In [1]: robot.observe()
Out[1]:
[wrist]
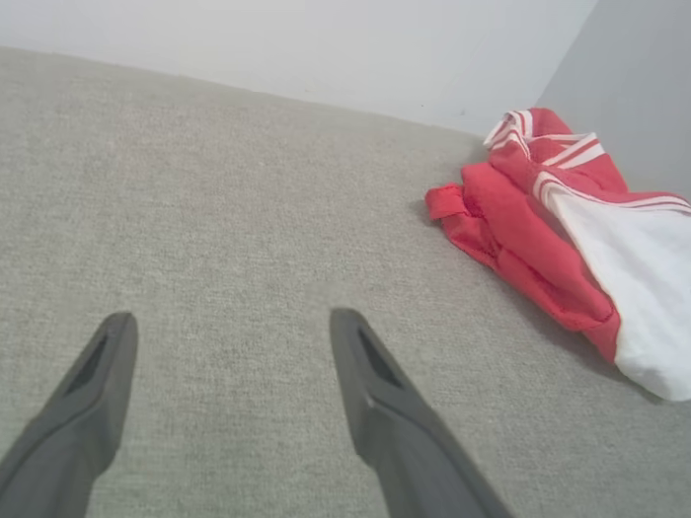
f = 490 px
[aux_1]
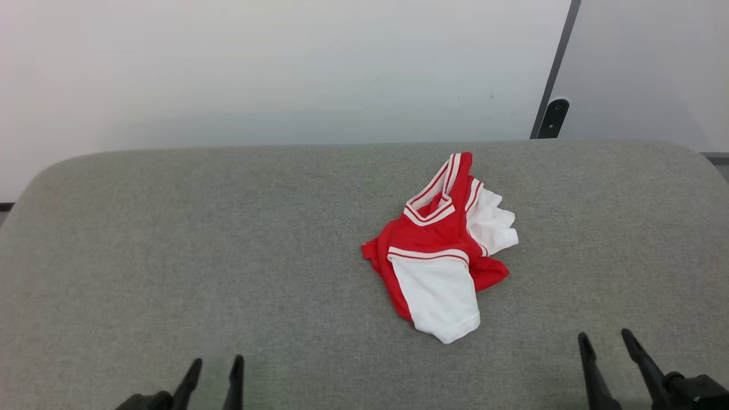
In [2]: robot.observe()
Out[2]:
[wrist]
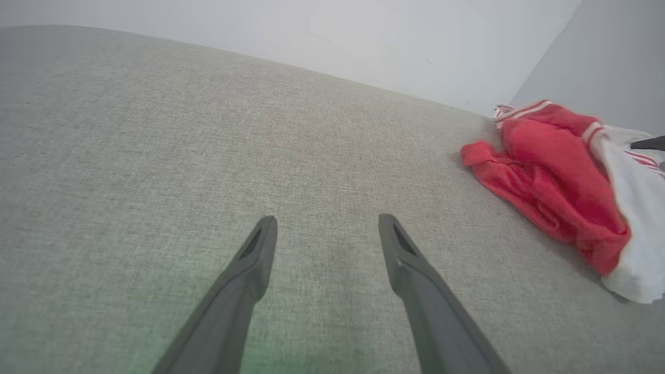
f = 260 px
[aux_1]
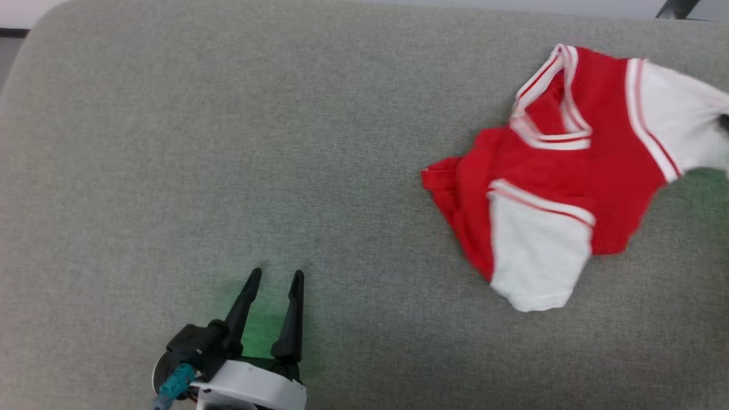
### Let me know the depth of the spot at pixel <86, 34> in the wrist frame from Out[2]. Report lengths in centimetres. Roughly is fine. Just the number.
28

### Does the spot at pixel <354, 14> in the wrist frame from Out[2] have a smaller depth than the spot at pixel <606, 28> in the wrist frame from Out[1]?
Yes

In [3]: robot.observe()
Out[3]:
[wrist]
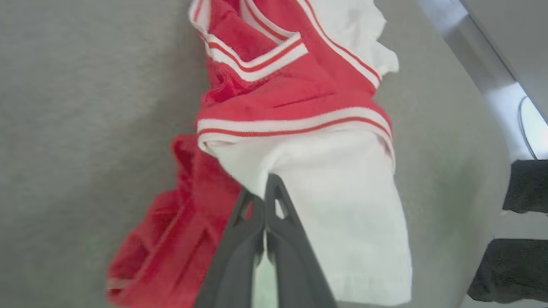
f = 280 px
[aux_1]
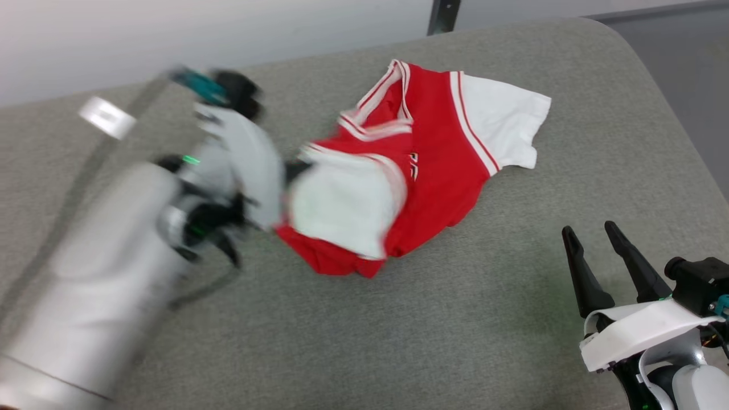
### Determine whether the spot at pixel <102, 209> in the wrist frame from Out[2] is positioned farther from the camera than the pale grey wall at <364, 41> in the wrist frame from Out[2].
No

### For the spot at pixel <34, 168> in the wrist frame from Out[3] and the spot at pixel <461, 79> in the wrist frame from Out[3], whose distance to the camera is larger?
spot at pixel <461, 79> in the wrist frame from Out[3]

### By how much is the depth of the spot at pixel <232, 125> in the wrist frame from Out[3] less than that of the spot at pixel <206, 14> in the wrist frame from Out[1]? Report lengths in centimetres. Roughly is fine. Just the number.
41

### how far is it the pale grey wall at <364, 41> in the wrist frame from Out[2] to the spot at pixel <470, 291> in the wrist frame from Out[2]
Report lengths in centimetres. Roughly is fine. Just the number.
50

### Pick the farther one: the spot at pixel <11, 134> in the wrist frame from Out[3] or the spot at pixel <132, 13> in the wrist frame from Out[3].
spot at pixel <132, 13> in the wrist frame from Out[3]

